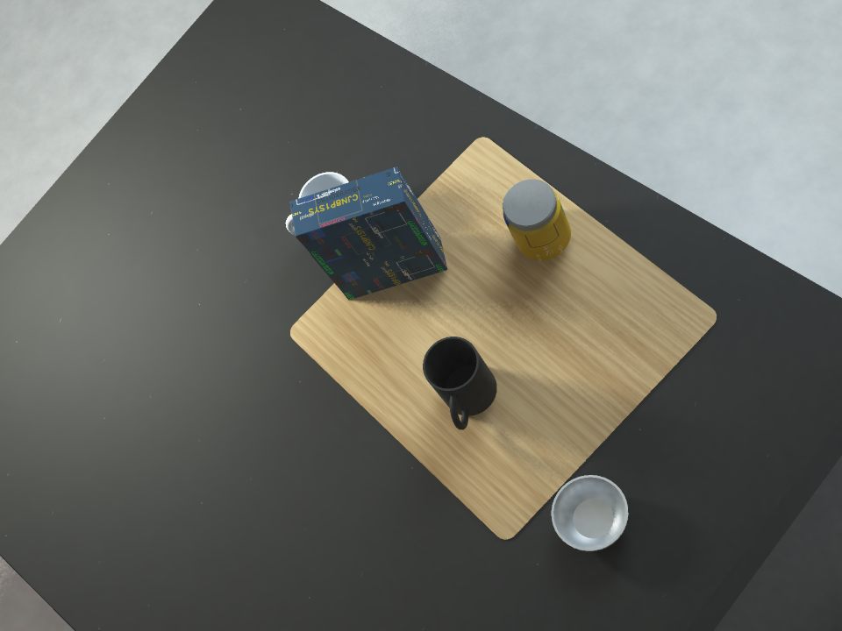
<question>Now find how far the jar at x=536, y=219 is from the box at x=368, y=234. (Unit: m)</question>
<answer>0.23 m</answer>
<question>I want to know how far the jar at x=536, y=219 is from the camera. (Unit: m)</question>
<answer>1.79 m</answer>
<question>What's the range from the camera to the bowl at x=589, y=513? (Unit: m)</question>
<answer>1.72 m</answer>
